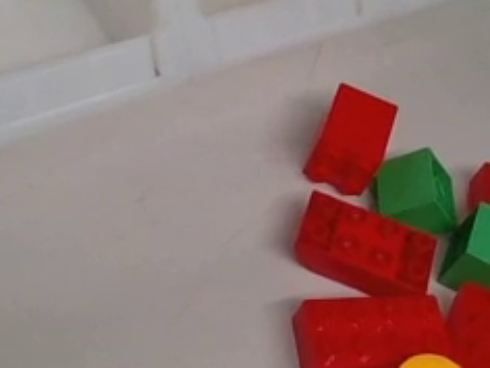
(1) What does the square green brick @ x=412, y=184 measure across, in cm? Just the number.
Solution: 3.9
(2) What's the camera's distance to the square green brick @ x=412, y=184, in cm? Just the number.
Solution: 39.0
